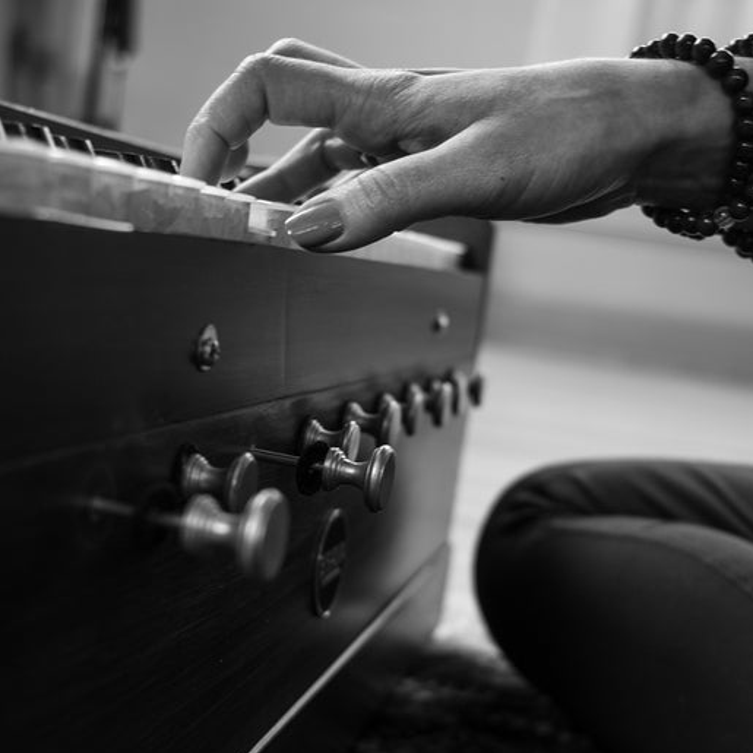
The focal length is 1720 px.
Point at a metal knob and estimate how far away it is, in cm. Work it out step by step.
Position in the image: (214, 527)
Edge pixels: (85, 506), (287, 538)
Span in the image = √((287 − 85)² + (538 − 506)²) = 205 px
True span ≈ 5.0 cm
Depth = focal length × true span / span in the image = 1720 × 5.0 / 205 = 42.0 cm
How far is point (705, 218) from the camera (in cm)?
57.6
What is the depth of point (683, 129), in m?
0.544
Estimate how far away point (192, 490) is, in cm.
44.1
